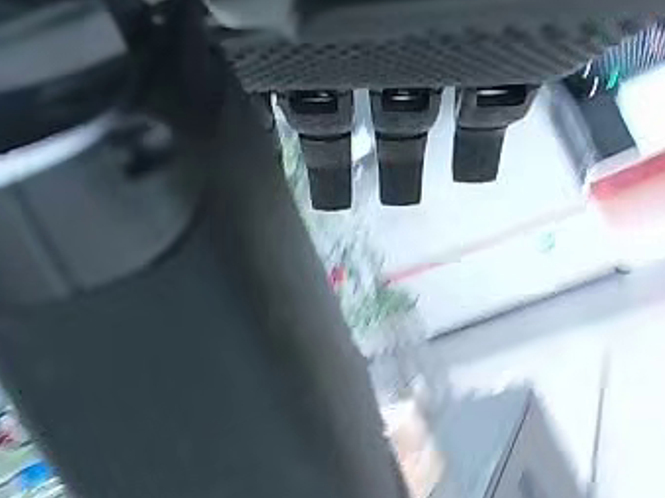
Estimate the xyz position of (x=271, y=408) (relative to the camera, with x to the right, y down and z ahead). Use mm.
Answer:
(-7, 19, 70)

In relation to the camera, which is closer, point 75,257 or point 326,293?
point 75,257

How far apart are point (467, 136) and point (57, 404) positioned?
11.7cm

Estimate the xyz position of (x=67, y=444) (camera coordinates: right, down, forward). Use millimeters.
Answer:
(-30, 22, 67)

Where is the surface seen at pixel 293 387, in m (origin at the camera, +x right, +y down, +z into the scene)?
(-0.005, 0.016, 0.071)

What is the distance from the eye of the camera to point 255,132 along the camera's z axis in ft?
0.213

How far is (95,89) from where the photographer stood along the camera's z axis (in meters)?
0.057

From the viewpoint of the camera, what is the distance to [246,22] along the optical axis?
6.3 cm

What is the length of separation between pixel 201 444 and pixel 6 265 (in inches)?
1.15

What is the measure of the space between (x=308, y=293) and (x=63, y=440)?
32mm

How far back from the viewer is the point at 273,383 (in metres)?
0.068

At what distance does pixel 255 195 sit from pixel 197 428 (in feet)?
0.091

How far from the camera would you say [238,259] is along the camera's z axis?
6.2 cm

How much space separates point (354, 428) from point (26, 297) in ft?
0.144

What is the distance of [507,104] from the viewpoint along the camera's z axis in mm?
129

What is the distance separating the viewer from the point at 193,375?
64 millimetres

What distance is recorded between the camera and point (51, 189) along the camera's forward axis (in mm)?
53

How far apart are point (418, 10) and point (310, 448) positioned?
0.053 meters

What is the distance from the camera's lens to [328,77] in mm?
90
